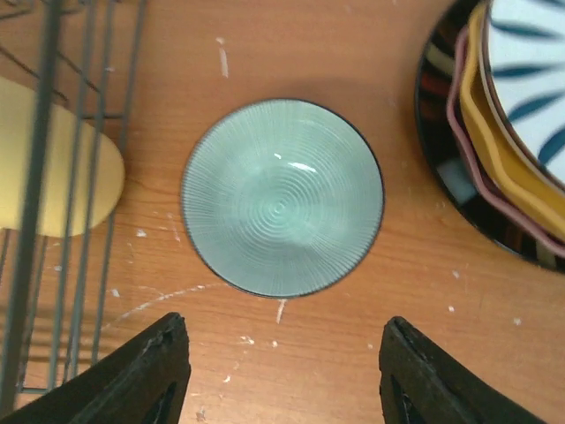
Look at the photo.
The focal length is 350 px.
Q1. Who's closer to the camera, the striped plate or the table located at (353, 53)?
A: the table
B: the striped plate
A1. B: the striped plate

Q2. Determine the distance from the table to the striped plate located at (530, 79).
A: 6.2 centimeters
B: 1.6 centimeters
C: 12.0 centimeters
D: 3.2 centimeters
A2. C: 12.0 centimeters

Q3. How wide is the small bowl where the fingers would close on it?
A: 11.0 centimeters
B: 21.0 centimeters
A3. A: 11.0 centimeters

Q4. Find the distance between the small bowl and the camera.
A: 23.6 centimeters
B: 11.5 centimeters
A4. A: 23.6 centimeters

